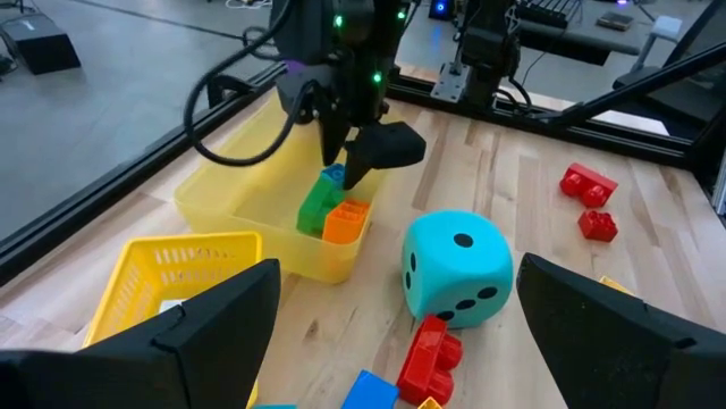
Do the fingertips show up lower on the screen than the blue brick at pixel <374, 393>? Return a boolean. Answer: False.
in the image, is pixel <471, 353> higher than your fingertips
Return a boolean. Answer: False.
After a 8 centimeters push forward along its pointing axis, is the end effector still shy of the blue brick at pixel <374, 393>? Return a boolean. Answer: True
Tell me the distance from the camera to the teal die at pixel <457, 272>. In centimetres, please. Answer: I'd say 29.0 centimeters.
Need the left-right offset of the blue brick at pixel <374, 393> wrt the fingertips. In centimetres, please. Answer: Should be 0.4 centimeters left.
